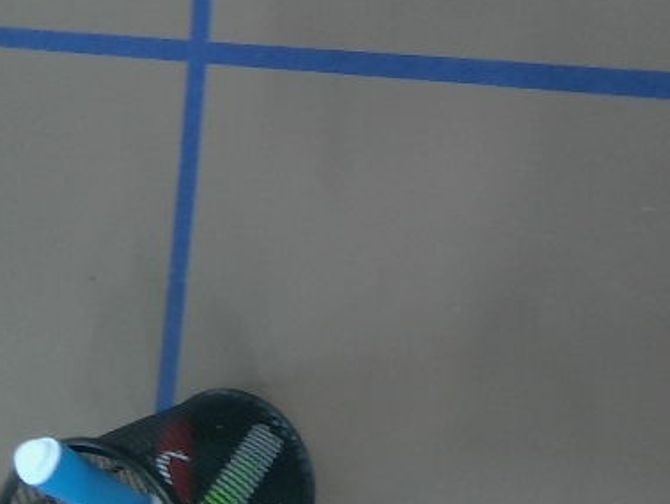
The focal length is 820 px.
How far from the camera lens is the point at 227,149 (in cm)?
37.1

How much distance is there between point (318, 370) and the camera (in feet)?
1.182

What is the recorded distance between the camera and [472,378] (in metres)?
0.333

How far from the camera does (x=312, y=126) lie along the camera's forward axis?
35.4cm

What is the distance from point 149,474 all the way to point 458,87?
18.7 cm

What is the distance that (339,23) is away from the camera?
345 mm

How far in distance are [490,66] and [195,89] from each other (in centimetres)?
13.7

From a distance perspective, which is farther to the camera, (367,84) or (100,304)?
(100,304)

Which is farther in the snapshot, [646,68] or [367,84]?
[367,84]

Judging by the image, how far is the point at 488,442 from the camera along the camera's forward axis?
1.090 feet

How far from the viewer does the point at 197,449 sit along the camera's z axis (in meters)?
0.327

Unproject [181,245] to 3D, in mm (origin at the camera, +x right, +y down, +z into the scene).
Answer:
(-71, -3, 384)

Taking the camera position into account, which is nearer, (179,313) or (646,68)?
(646,68)

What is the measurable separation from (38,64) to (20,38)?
1.8 centimetres

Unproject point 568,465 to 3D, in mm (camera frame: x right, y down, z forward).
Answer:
(91, 84, 320)

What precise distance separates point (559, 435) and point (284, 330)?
12.5 cm

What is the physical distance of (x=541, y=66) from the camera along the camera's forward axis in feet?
1.026

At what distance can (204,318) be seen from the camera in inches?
15.03

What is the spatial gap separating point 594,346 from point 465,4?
14.4cm

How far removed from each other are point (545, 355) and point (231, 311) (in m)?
0.142

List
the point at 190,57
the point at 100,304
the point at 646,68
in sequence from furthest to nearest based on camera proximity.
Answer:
the point at 100,304
the point at 190,57
the point at 646,68

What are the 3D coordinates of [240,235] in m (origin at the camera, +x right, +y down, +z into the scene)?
(-0.043, -0.008, 0.372)

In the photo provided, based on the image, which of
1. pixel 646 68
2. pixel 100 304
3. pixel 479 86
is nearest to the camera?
pixel 646 68
